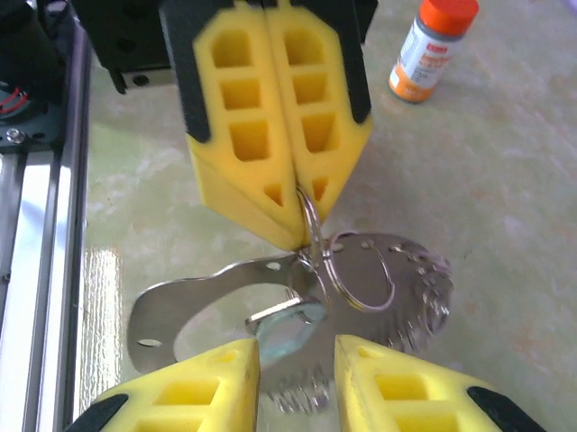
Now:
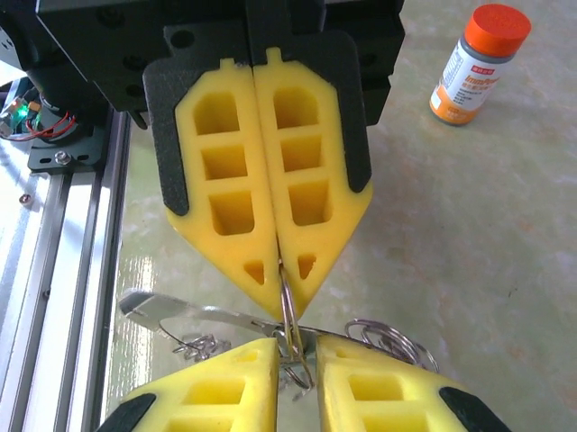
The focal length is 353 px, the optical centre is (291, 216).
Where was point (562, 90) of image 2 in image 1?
[506, 71]
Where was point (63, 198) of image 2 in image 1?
[18, 179]
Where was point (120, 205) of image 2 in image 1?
[82, 184]
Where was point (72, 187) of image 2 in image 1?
[28, 167]
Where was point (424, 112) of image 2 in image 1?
[384, 90]
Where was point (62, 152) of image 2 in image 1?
[15, 130]
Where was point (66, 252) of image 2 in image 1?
[26, 233]
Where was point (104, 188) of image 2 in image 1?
[63, 168]
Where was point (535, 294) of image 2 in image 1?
[487, 255]
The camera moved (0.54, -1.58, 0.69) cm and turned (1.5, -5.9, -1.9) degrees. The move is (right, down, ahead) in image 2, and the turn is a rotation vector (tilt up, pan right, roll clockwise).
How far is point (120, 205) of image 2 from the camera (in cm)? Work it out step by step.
Same point in image 1: (82, 184)
Lens distortion: small
With the camera's turn undone = (82, 184) rotated by (-1.5, 5.9, 1.9) degrees = (130, 189)
Disparity in y = 189 - 205 = -16 px
Pixels from centre = 189 - 216 = -27 px
Depth = (focal length · move down - pixels from centre · move ahead) / disparity = (353 · (-1.58) - (-27) · 0.69) / (-16) = (-557.74 - (-18.63)) / (-16) = -539.11 / (-16) = 33.7 cm
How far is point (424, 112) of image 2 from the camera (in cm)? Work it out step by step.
Same point in image 1: (384, 90)
Lens distortion: small
With the camera's turn undone = (384, 90) rotated by (-1.5, 5.9, 1.9) degrees = (427, 100)
Disparity in y = 100 - 112 = -12 px
Pixels from centre = 100 - 216 = -116 px
Depth = (focal length · move down - pixels from centre · move ahead) / disparity = (353 · (-1.58) - (-116) · 0.69) / (-12) = (-557.74 - (-80.04)) / (-12) = -477.7 / (-12) = 39.8 cm
